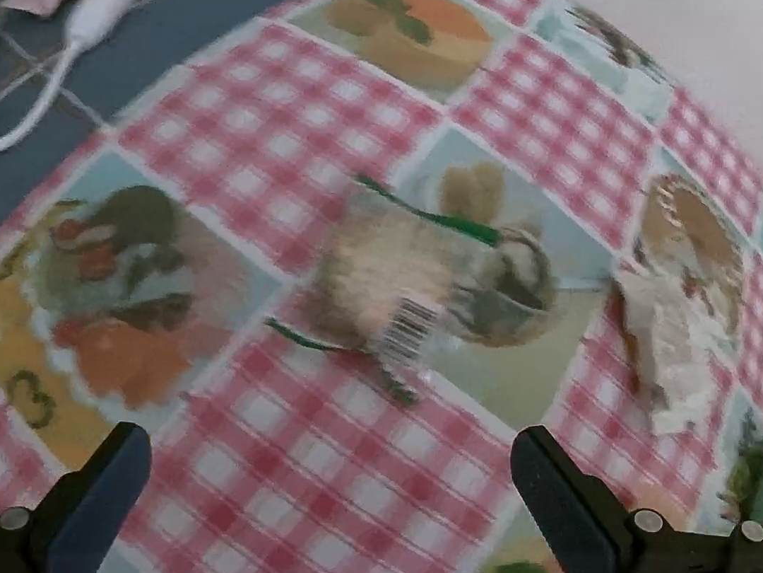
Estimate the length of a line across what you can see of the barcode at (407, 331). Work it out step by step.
Actual size ~ 2.4 cm
Edges: (391, 365), (421, 304)
Apparent size = sqrt((421 - 391)**2 + (365 - 304)**2) = 68 px
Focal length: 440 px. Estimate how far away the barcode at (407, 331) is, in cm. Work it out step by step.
Depth = focal length * actual size / apparent size = 440 * 2.4 / 68 = 15.5 cm
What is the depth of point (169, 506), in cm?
14.1
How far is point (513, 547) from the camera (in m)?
0.147
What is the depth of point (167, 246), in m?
0.176
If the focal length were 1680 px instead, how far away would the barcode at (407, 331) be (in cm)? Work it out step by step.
Depth = focal length * actual size / apparent size = 1680 * 2.4 / 68 = 59.3 cm
